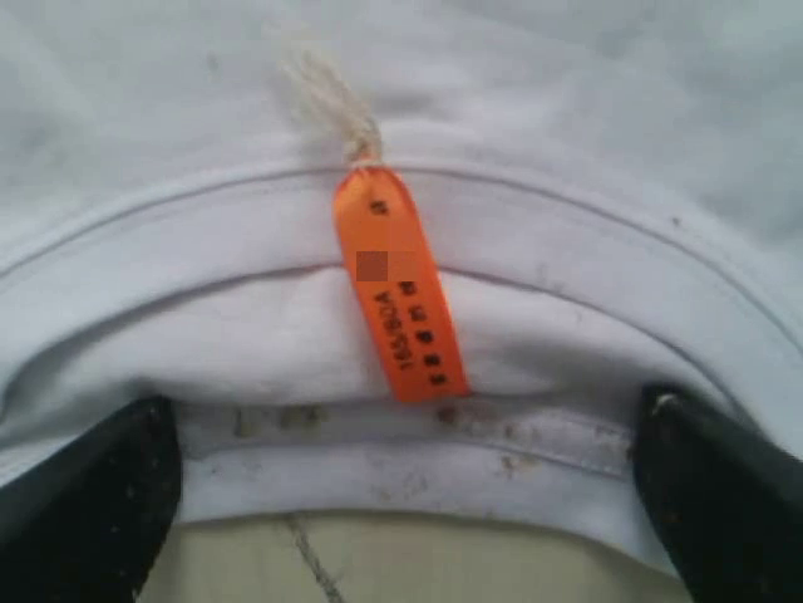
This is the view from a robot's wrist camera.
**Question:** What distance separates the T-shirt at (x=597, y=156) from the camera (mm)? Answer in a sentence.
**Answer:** Measured from the camera, the T-shirt at (x=597, y=156) is 113 mm away.

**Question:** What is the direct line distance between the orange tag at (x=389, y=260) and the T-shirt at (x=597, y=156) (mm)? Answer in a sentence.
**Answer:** A straight line from the orange tag at (x=389, y=260) to the T-shirt at (x=597, y=156) would be 45 mm long.

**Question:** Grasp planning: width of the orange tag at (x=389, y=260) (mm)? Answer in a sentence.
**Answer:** Measured across, the orange tag at (x=389, y=260) comes to 13 mm.

